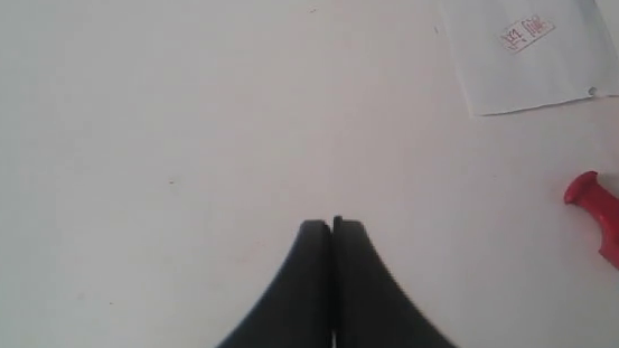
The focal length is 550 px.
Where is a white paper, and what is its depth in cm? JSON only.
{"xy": [530, 38], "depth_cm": 39.5}
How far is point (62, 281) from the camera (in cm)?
31.6
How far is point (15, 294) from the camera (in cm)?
31.2
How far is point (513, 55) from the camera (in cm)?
38.8
